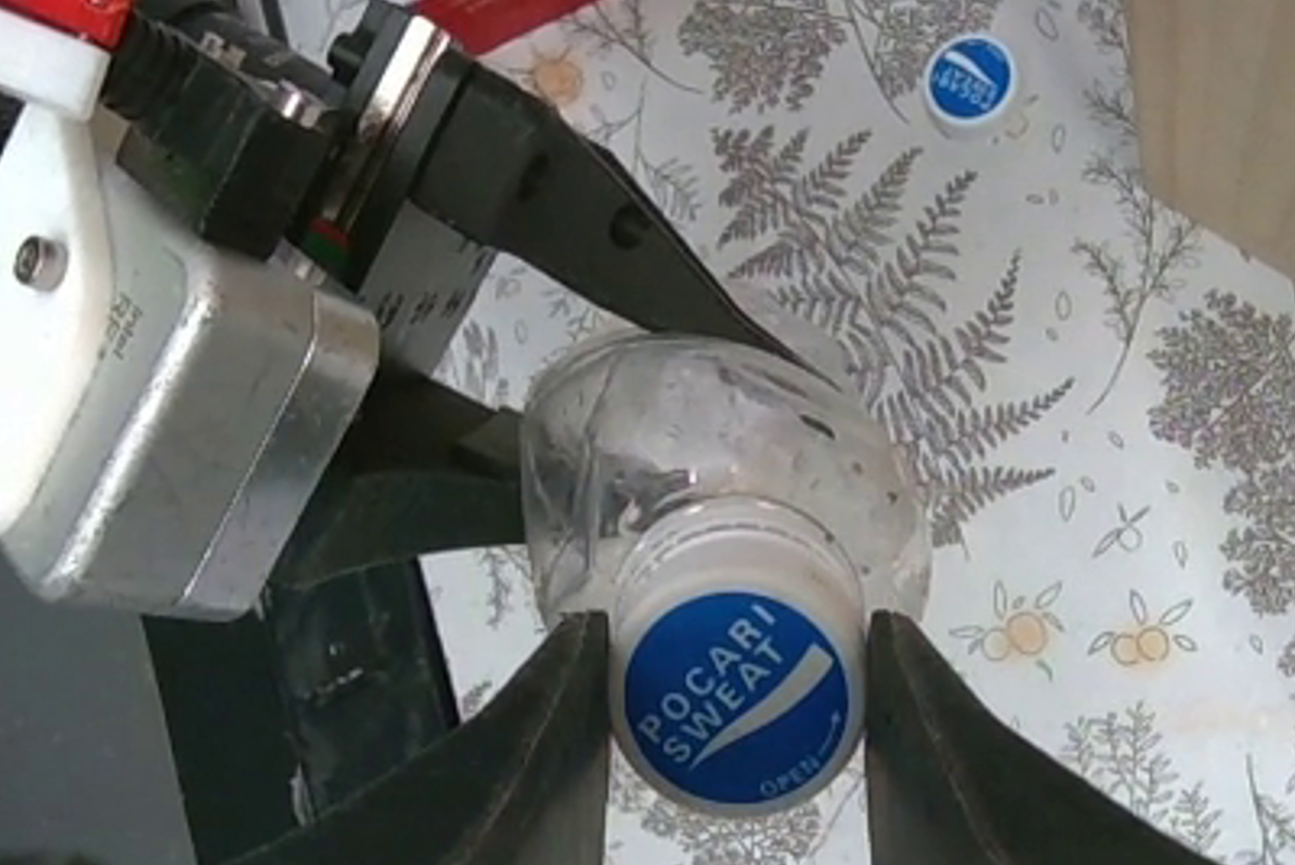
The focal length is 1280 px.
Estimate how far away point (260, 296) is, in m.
0.130
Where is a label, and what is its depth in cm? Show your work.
Position in the image: (736, 701)
Edges: (623, 701), (849, 701)
Span in pixels = 849 - 623 = 226 px
Physical span ≈ 2.5 cm
Distance = focal length × physical span / span in pixels = 1280 × 2.5 / 226 = 14.2 cm
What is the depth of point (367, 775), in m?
0.459
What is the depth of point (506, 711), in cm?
10.9
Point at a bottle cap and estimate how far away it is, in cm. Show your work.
Position in the image: (972, 76)
Edges: (969, 37), (969, 134)
Span in pixels = 134 - 37 = 97 px
Physical span ≈ 2.9 cm
Distance = focal length × physical span / span in pixels = 1280 × 2.9 / 97 = 38.3 cm
